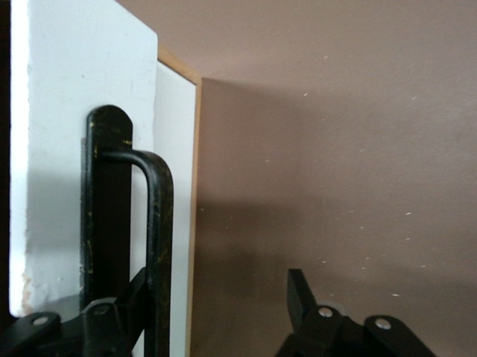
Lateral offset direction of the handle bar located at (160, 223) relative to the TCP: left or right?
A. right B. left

B

